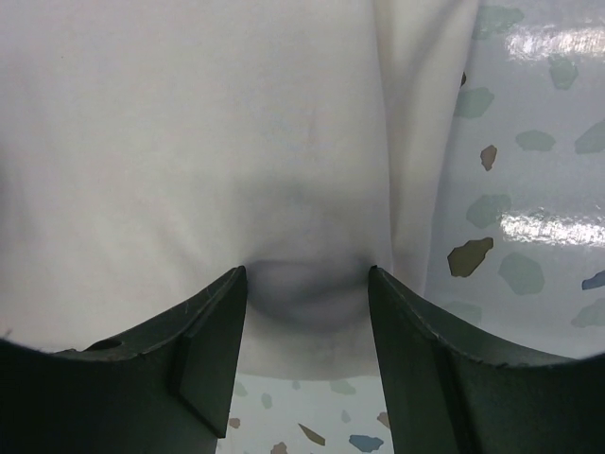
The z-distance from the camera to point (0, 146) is 19.7 centimeters.
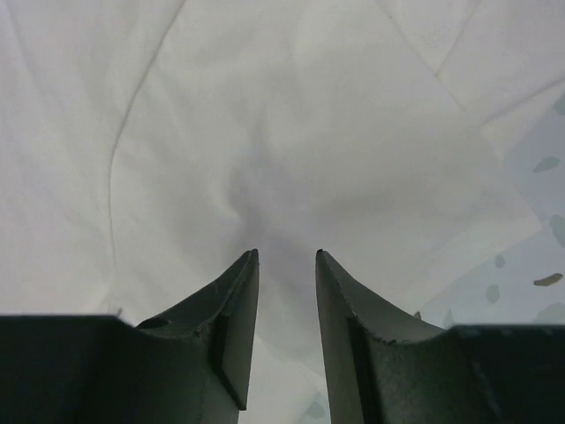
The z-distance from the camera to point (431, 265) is 19.5 centimeters.
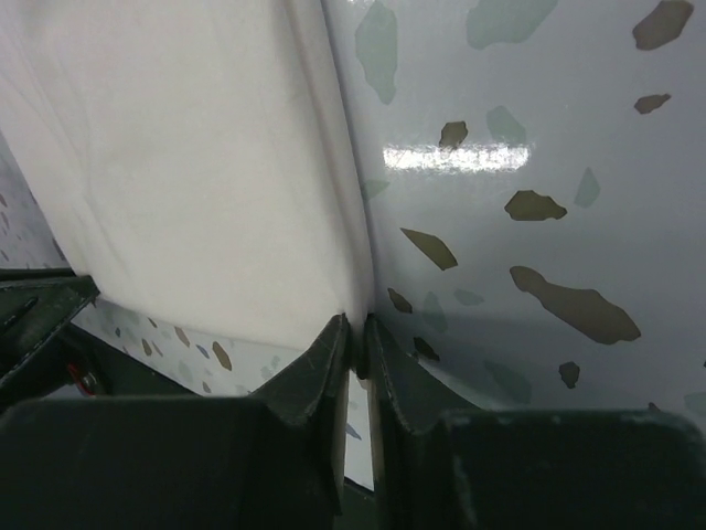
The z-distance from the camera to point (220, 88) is 12.9 centimeters.
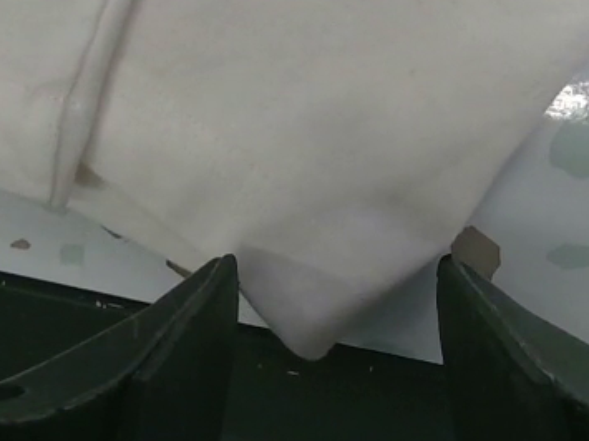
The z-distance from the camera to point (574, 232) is 14.8 centimeters.
